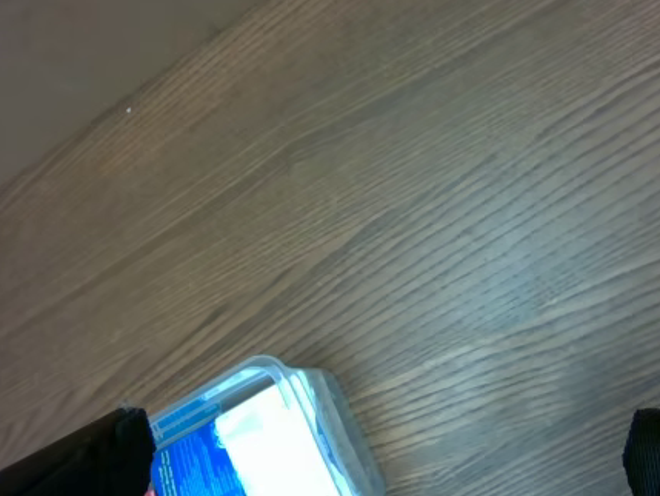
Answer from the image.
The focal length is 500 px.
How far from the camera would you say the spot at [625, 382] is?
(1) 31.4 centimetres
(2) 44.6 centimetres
1
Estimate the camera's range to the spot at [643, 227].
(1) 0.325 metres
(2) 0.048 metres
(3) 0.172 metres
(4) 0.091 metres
1
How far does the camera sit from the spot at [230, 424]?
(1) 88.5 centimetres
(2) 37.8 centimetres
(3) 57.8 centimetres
2
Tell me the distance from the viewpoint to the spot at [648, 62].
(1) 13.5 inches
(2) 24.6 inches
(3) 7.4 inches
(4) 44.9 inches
1
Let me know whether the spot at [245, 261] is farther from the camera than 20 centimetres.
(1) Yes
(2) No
1
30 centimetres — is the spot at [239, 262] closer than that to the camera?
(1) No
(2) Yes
1
